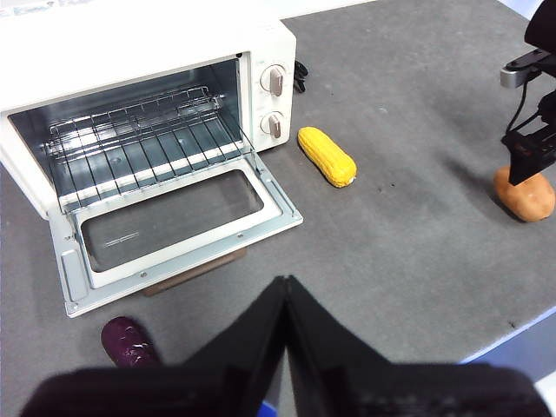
| Euclidean distance the yellow corn cob near column 327, row 156 to the open door near column 175, row 221 | 24.4cm |
| the yellow corn cob breadth | 4.5cm |
| the yellow corn cob z-depth | 59.5cm |
| viewer distance to the oven | 61.8cm |
| shallower of the open door and the purple vegetable | The purple vegetable |
